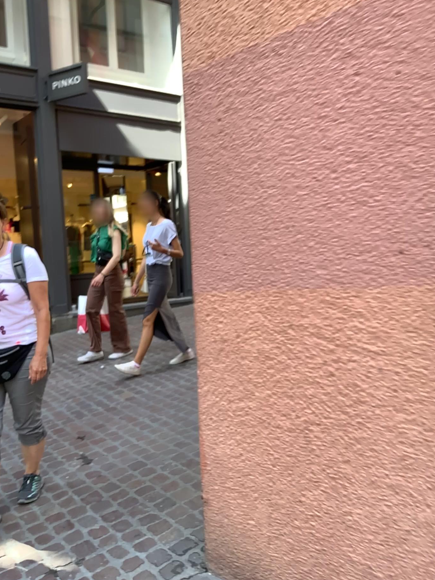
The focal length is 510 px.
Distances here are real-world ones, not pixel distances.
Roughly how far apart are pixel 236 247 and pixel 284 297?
9.7 inches

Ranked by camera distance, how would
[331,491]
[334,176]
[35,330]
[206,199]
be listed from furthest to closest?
[35,330], [206,199], [331,491], [334,176]

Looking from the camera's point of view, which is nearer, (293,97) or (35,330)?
(293,97)

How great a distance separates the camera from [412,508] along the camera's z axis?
4.46 ft

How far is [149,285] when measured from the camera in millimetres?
4857

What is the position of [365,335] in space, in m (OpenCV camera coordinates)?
(0.41, 0.12, 1.41)

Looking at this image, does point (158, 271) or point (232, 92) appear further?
point (158, 271)

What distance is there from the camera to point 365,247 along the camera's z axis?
1.38 m

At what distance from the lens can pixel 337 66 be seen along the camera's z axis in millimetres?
1384

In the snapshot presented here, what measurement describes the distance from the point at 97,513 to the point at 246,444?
1.06 metres

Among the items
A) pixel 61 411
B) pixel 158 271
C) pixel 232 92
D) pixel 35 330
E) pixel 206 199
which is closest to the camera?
pixel 232 92

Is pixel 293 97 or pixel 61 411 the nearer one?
pixel 293 97

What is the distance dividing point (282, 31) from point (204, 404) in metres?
1.27

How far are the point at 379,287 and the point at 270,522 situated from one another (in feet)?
2.95

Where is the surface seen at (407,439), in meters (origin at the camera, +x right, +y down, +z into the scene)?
(0.50, 0.40, 1.35)

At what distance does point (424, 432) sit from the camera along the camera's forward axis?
131 cm

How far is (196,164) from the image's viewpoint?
1.78m

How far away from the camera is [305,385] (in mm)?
1564

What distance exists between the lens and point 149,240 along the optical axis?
4.78m

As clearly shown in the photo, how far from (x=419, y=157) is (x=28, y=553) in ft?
6.98

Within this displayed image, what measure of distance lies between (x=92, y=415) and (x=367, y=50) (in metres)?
3.12

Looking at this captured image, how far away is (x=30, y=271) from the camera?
7.92ft

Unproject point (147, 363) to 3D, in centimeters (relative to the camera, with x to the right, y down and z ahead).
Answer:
(-67, 70, 486)
